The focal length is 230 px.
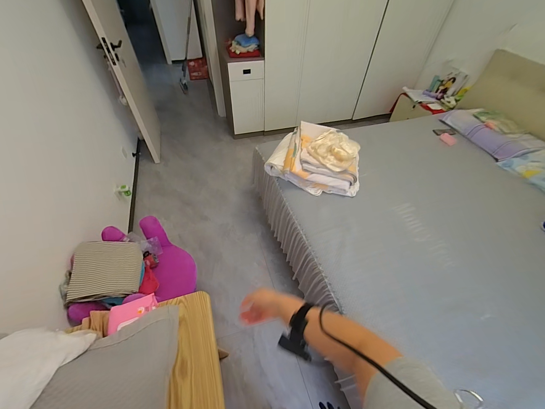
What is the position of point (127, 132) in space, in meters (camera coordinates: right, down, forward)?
(-1.269, -0.632, 2.020)

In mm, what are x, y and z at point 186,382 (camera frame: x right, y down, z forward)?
(-231, 476, 617)

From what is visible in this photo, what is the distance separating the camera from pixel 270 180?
1.470 m

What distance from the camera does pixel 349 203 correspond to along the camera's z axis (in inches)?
48.50

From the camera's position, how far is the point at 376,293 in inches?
39.06

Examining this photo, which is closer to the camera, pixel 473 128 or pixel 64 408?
pixel 64 408

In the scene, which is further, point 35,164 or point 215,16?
point 215,16

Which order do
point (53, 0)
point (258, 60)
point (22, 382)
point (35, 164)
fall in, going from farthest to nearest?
point (258, 60) → point (53, 0) → point (35, 164) → point (22, 382)

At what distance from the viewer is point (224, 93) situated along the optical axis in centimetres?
254.1

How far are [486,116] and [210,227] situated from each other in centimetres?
221.2

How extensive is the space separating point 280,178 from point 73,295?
1.087 meters

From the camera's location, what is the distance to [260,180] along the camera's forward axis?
1.693 metres

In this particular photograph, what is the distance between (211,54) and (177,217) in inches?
67.86

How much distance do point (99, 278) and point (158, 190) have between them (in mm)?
1184

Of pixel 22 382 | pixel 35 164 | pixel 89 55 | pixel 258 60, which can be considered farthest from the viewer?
pixel 258 60

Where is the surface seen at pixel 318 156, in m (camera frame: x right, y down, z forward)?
(0.258, -0.269, 1.299)

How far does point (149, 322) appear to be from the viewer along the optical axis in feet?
2.018

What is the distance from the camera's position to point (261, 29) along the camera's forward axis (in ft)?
6.258

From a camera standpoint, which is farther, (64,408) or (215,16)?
(215,16)

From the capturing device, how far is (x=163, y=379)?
0.559 metres

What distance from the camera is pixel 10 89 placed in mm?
920

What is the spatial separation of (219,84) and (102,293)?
2.302 metres

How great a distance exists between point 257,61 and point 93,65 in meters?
1.234
